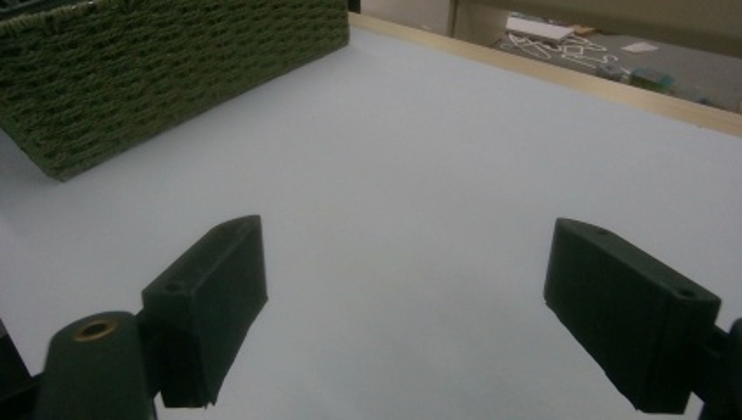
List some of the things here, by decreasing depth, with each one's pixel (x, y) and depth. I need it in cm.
1. white paper: [538, 30]; 220.3 cm
2. white paper: [637, 46]; 206.0 cm
3. green woven basket: [86, 83]; 30.5 cm

